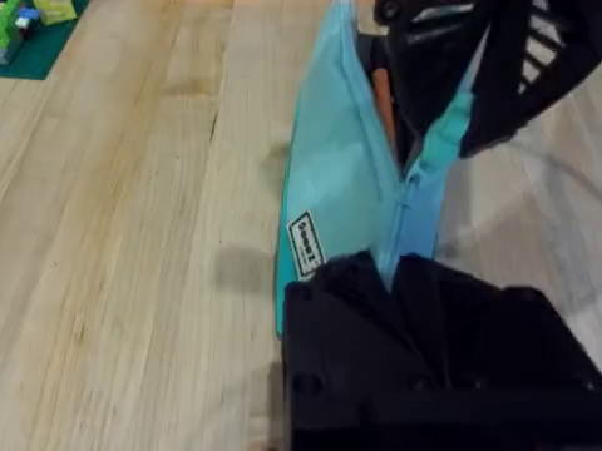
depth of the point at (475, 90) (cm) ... 18.4
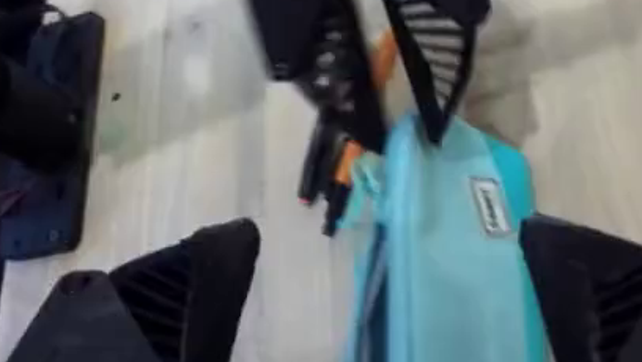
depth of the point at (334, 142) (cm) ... 36.9
